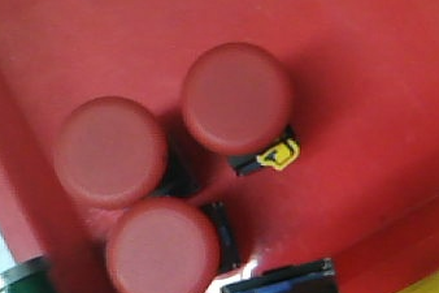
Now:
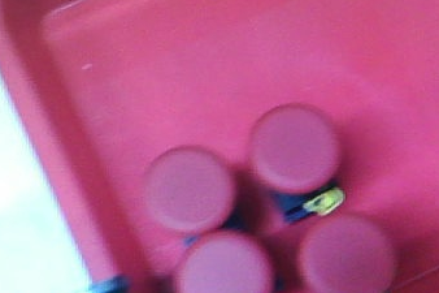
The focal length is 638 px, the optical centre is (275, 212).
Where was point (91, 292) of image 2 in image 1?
[6, 279]
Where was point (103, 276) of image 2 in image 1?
[32, 248]
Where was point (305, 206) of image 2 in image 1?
[257, 160]
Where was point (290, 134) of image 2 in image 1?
[223, 80]
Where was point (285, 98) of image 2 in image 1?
[231, 22]
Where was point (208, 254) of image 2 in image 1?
[135, 230]
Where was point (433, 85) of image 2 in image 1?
out of view
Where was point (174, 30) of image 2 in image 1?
out of view
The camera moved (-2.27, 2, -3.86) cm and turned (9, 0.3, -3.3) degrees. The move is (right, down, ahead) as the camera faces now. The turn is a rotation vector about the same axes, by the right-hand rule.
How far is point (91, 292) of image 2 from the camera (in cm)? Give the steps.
Match in image 1: (6, 279)
Lens distortion: small
With the camera's turn undone = (6, 279) rotated by (-9, -0.3, 3.3) degrees = (-12, 367)
Disparity in x = -12 − 91 = -103 px
Pixels from centre = -12 − 275 = -287 px
Depth = (focal length × move right − pixels from centre × move ahead) / disparity = (638 × (-2.27) − (-287) × (-3.86)) / (-103) = (-1448.26 − 1107.82) / (-103) = -2556.08 / (-103) = 24.8 cm
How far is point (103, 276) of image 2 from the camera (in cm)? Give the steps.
Match in image 1: (32, 248)
Lens distortion: small
With the camera's turn undone = (32, 248) rotated by (-9, -0.3, 3.3) degrees = (19, 336)
Disparity in x = 19 − 103 = -84 px
Pixels from centre = 19 − 275 = -256 px
Depth = (focal length × move right − pixels from centre × move ahead) / disparity = (638 × (-2.27) − (-256) × (-3.86)) / (-84) = (-1448.26 − 988.16) / (-84) = -2436.42 / (-84) = 29.0 cm
